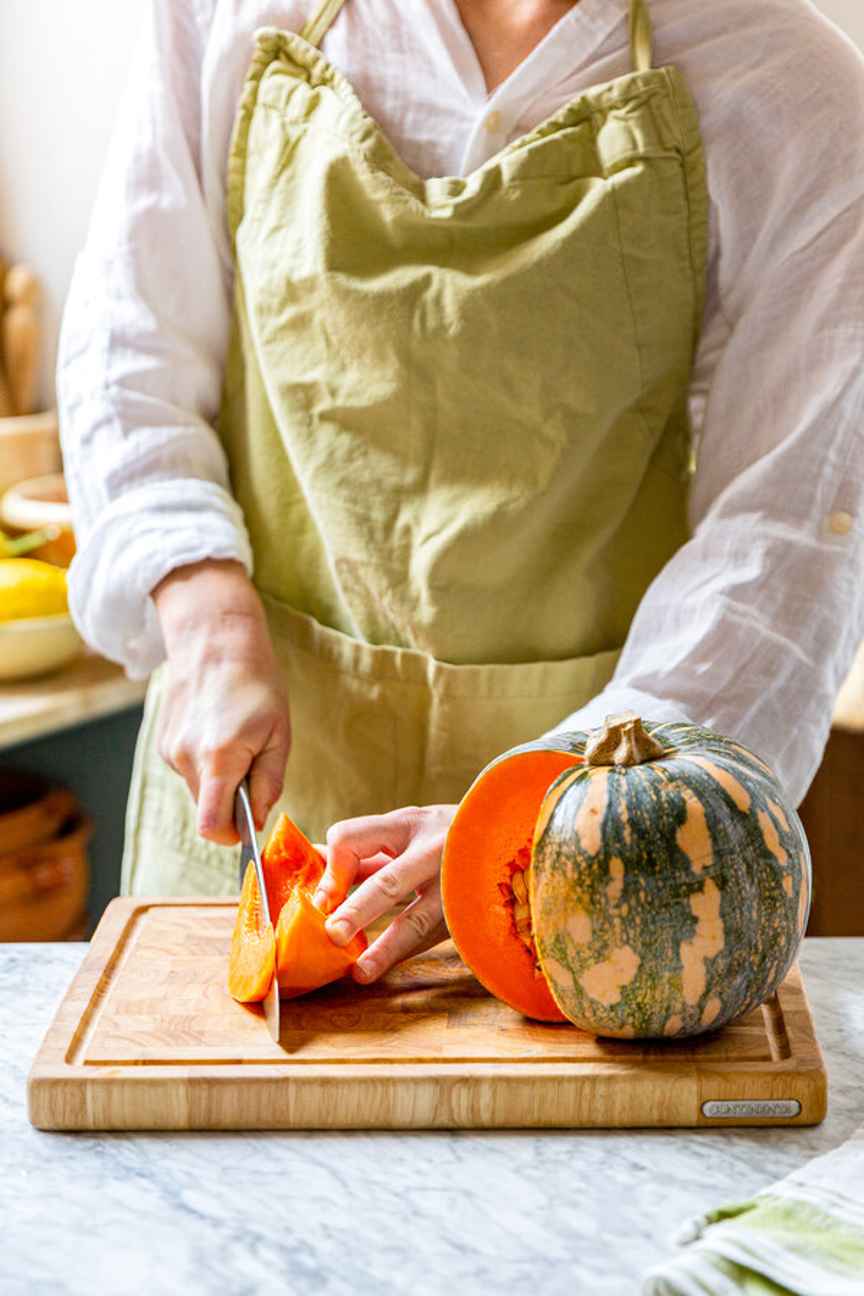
Between the kabocha squash at <642, 880> and the knife at <255, 857>, the greater distance from the camera belongs to the knife.
Measured from the camera, the squash slice at <290, 925> is 112 cm away.
From the lens, the spot at pixel <825, 473> is about 130 cm away.
The estimated depth of the spot at pixel <151, 481> from the camera is 143 cm.
The spot at pixel <304, 631> lies at roughly 148 cm from the camera.
The spot at pixel <720, 151> lies at roughly 134 cm from the camera.
